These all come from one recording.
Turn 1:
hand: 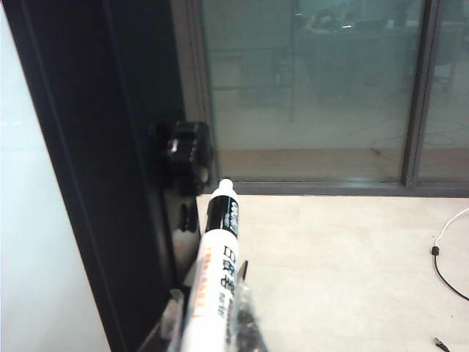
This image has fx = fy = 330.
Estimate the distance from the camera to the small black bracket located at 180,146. 0.09 m.
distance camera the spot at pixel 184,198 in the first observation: 0.10 m.
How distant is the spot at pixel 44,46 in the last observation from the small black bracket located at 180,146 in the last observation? 0.04 m.
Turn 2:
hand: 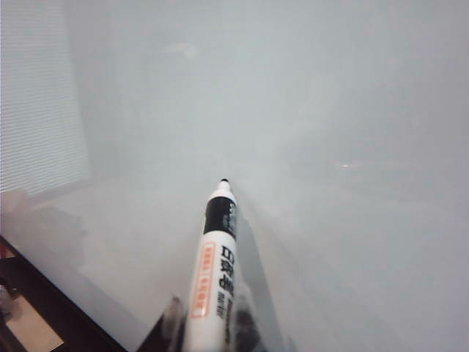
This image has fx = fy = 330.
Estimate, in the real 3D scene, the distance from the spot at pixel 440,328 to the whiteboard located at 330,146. 0.09 m.
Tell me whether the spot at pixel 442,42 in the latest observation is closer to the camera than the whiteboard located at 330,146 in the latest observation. Yes.
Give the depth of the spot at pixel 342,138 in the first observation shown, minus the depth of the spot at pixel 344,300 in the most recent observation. 1.55 m.
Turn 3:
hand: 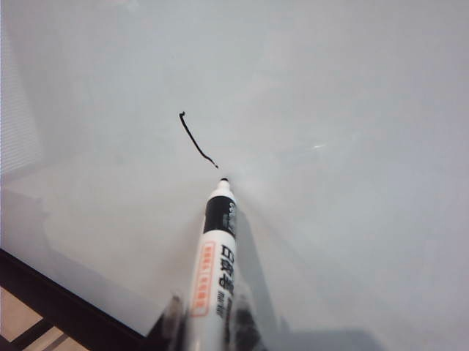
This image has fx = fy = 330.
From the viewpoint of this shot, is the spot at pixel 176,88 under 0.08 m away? No.
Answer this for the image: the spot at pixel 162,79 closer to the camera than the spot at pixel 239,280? Yes.
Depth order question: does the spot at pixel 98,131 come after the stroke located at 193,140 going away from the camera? Yes.
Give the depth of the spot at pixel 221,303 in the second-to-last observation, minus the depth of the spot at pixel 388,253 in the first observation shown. -1.28 m.
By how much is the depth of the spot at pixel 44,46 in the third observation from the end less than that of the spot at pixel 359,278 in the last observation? 0.09 m.
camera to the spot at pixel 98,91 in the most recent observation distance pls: 0.22 m.
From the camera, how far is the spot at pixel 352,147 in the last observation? 0.14 m.
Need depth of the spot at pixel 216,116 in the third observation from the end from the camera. 1.75 m.
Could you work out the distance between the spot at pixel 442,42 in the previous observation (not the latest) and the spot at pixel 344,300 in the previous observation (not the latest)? 0.12 m.
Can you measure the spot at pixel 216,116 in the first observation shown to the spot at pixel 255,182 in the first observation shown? 0.43 m.
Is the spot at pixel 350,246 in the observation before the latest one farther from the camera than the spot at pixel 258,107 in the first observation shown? No.
